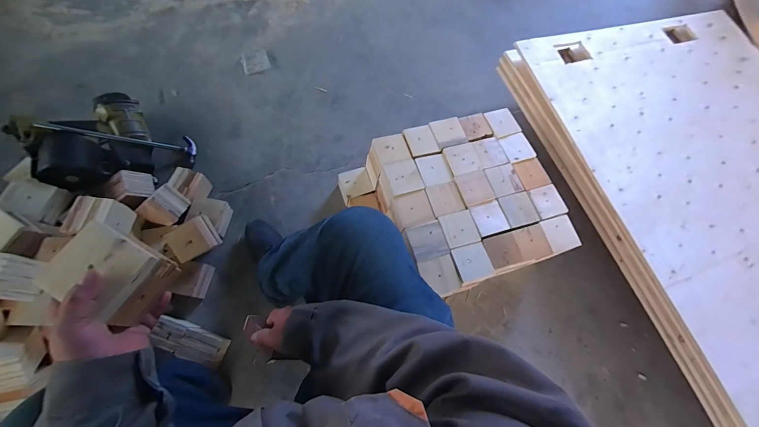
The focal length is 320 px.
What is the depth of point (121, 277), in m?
0.349
